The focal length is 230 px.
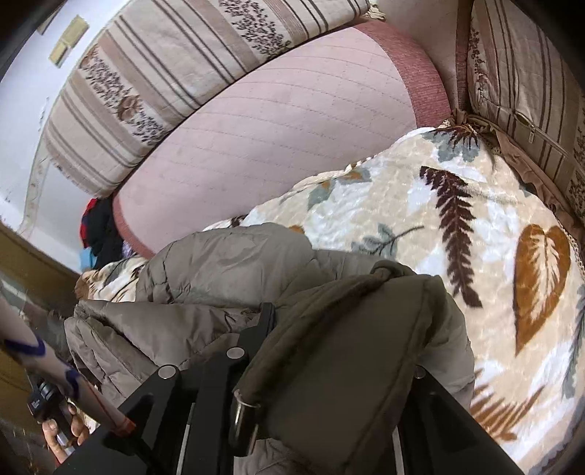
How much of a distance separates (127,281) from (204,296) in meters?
0.479

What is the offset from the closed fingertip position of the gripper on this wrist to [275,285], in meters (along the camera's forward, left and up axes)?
(0.051, 0.012, 0.010)

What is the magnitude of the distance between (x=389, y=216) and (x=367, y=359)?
243 millimetres

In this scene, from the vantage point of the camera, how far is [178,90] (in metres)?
0.285

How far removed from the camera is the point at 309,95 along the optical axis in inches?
11.04

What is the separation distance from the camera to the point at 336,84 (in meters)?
0.265

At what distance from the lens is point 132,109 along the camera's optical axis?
28.1 cm

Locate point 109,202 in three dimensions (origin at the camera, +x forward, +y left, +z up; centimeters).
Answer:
(52.0, 55.5, 15.5)

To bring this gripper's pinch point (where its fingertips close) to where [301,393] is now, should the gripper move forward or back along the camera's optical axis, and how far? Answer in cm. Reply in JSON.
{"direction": "back", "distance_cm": 7.0}

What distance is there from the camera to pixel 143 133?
1.061ft

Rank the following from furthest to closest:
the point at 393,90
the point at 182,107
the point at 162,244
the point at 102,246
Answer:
the point at 102,246 > the point at 162,244 > the point at 182,107 > the point at 393,90

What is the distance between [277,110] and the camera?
298 millimetres

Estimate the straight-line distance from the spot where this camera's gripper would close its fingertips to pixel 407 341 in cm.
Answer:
7.6

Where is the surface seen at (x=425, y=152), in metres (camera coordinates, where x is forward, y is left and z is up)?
(0.277, -0.212, 0.155)

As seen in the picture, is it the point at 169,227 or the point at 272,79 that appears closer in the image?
the point at 272,79

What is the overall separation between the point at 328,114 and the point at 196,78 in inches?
9.41

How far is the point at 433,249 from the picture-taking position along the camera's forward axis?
0.219 metres

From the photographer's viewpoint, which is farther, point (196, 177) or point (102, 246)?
point (102, 246)

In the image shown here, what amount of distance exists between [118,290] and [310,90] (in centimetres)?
67.5

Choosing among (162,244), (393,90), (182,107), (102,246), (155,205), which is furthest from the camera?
(102,246)

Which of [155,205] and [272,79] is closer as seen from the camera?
[272,79]

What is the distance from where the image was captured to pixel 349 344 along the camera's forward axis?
0.225ft

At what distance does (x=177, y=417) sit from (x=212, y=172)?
1.224 feet

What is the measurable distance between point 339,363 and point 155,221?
0.478 meters

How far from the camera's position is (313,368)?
0.211 ft

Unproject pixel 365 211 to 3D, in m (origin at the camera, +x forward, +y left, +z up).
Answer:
(0.292, -0.104, 0.056)

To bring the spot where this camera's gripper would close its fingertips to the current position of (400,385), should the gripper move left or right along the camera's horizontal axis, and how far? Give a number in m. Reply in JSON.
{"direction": "right", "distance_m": 0.034}
